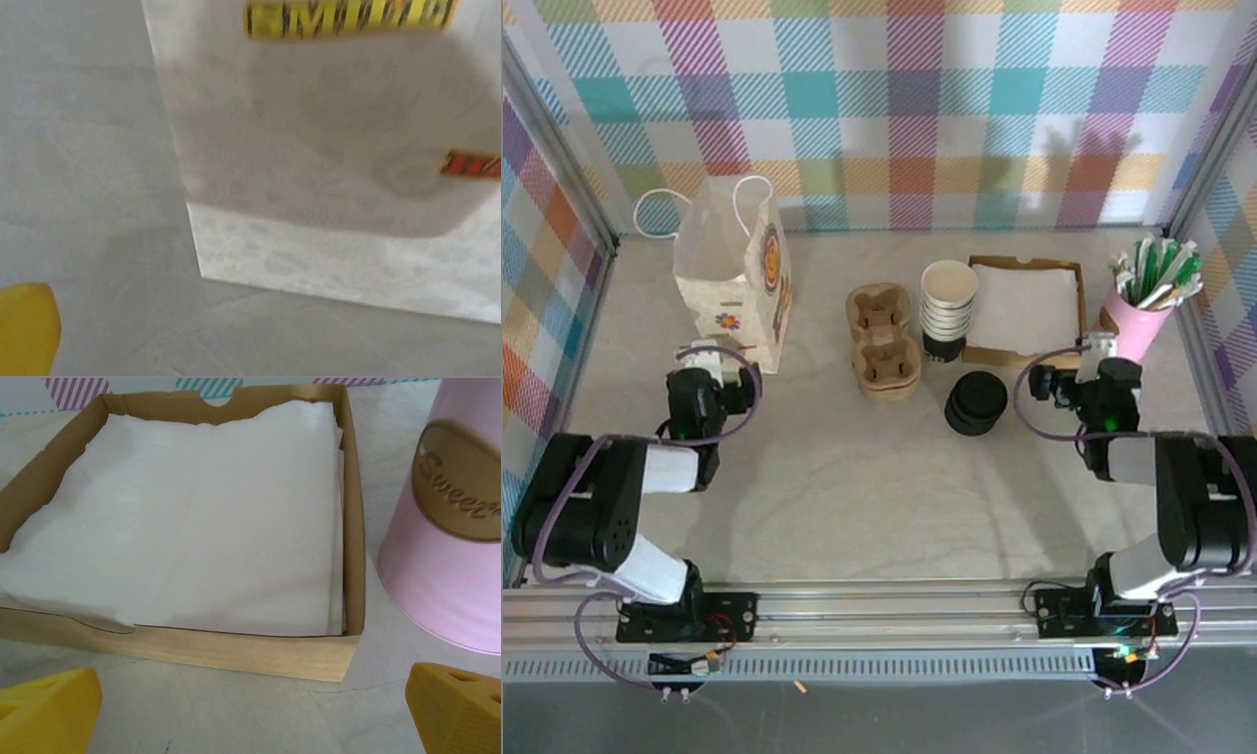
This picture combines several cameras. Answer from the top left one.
what's the side-to-side gap from the fingers to the white paper bag at <383, 76>
Give it in centimeters. Return JSON. Use signs: + is left.
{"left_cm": -1.7}
Where is the white paper bag at <383, 76> vertically relative to where my hand is pointing, in the wrist camera image (centimeters)? Return JSON. Count up as positive.
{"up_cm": 4.4}
